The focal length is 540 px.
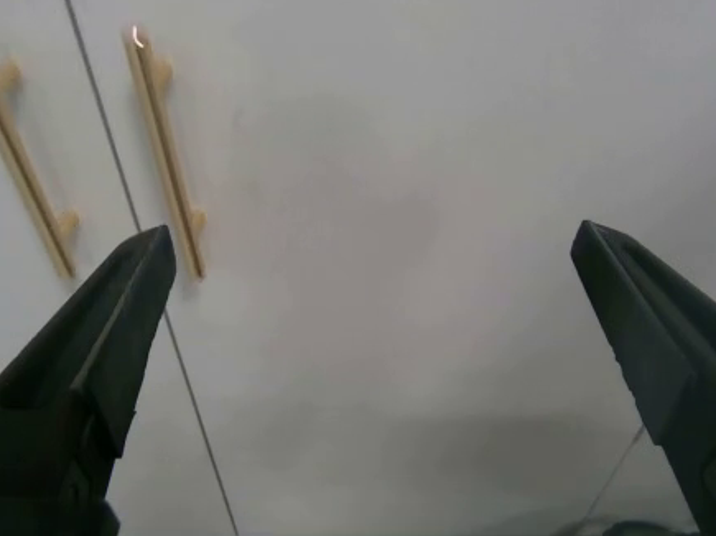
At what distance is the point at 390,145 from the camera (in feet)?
0.952

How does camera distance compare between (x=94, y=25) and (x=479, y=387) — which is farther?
(x=479, y=387)

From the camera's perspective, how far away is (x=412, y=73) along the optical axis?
26.4 cm

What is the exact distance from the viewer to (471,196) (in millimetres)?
316

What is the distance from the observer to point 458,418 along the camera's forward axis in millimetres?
480

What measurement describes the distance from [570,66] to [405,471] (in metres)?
0.419

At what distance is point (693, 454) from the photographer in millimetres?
91

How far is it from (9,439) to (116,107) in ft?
0.770

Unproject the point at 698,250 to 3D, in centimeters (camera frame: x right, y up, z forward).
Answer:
(22.3, 1.1, 35.6)

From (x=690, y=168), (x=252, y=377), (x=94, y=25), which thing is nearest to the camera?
(x=94, y=25)

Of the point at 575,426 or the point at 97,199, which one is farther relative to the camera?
the point at 575,426

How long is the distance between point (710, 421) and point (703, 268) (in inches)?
13.12

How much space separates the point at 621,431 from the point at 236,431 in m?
0.358

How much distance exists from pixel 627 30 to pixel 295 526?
601 mm

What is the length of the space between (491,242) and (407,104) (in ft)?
0.367

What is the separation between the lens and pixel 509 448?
0.521 m

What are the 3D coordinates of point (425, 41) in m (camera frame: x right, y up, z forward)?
(0.032, 0.108, 0.254)

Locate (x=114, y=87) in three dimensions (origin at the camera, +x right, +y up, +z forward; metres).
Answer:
(-0.121, 0.090, 0.261)

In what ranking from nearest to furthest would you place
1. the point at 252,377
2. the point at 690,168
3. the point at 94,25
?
the point at 94,25
the point at 690,168
the point at 252,377

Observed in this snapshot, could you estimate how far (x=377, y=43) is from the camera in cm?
25.3

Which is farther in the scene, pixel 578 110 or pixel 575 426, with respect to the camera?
pixel 575 426

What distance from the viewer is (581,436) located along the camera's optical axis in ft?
1.680

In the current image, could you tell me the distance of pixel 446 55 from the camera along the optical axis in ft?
0.849
